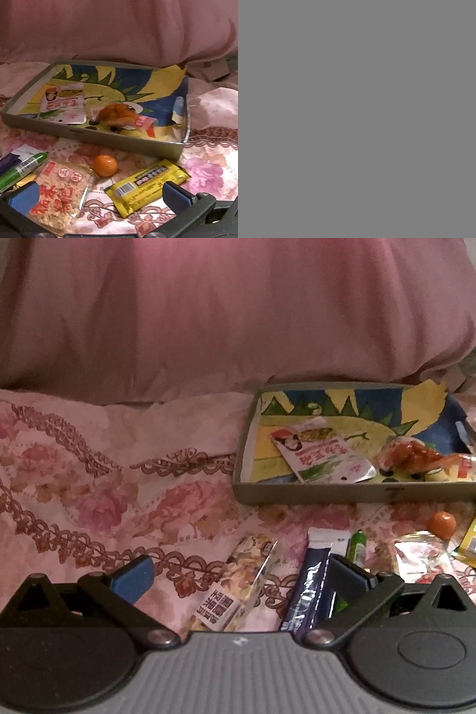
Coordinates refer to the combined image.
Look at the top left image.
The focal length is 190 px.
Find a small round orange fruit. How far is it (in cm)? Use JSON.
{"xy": [105, 165], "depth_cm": 26.2}
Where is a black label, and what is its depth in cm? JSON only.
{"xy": [152, 175], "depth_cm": 25.3}
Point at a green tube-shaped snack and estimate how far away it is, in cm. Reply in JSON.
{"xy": [15, 175], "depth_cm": 24.8}
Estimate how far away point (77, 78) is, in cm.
48.3
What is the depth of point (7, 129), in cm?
36.2
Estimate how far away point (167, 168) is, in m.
0.256
